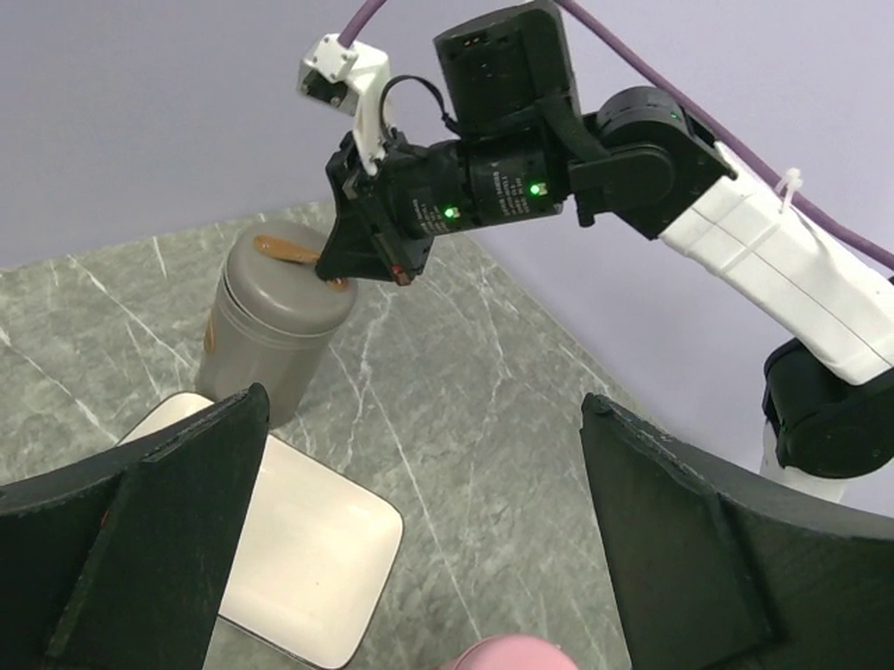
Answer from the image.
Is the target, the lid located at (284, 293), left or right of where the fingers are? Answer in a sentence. Compared with the jaws, the lid located at (284, 293) is off to the left.
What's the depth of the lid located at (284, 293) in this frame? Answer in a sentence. The estimated depth of the lid located at (284, 293) from the camera is 42.8 cm.
